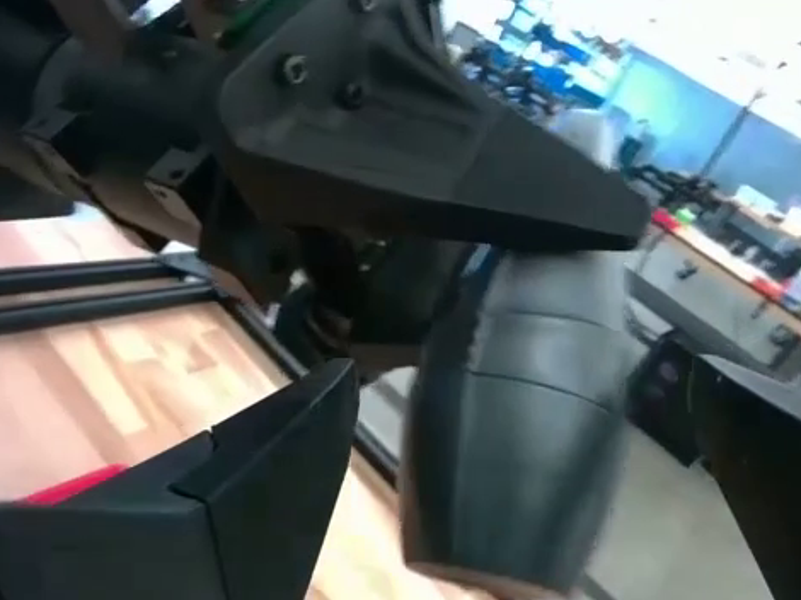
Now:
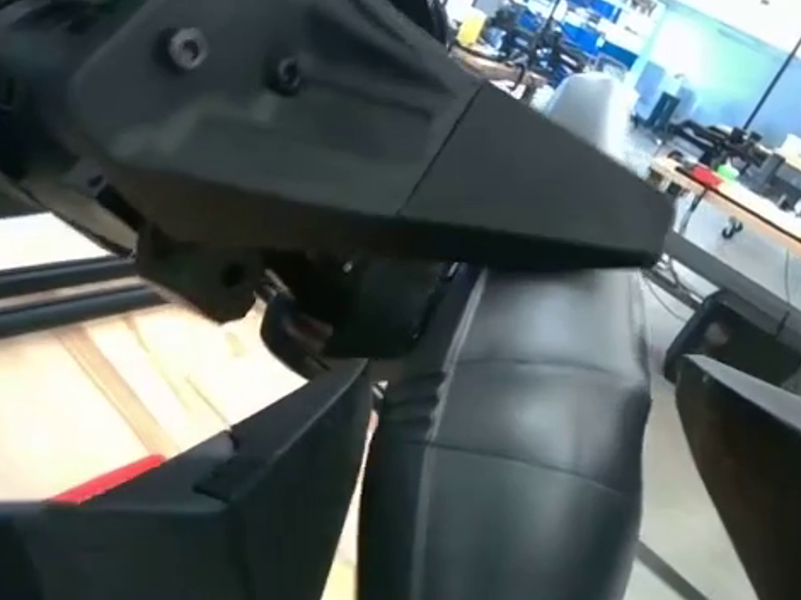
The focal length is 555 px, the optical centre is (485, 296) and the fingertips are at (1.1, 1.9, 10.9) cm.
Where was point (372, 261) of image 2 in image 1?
[386, 262]
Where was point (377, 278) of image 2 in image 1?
[389, 277]
